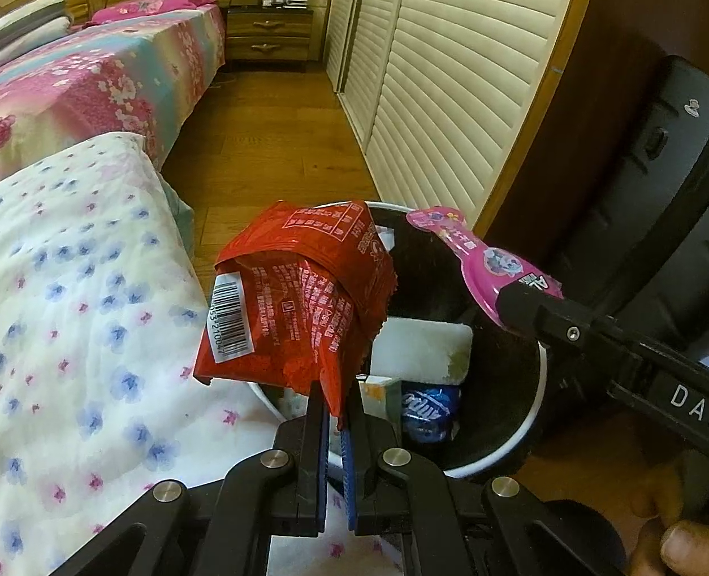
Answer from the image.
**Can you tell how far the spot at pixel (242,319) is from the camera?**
Roughly 10.6 centimetres

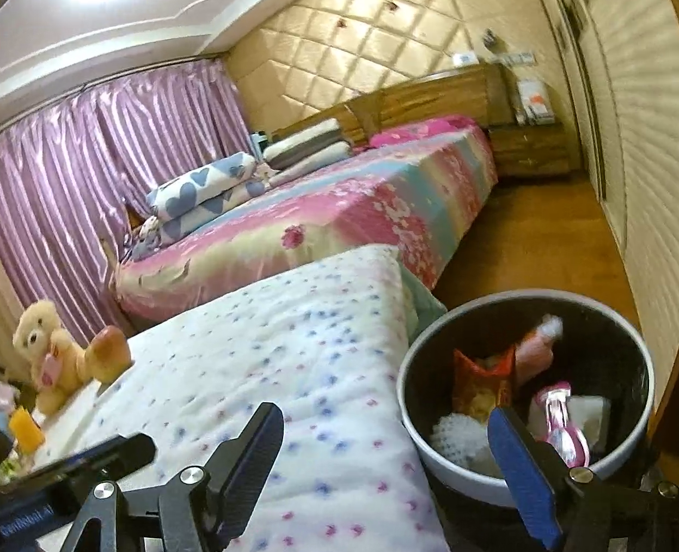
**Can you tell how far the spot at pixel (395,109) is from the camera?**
Roughly 240.6 centimetres

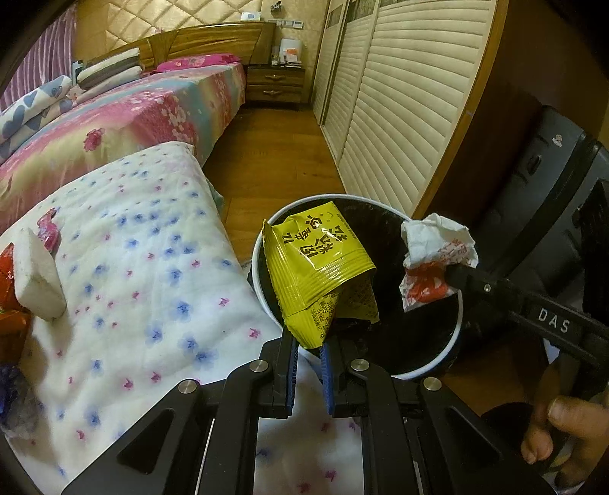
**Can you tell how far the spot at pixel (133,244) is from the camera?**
Roughly 15.8 centimetres

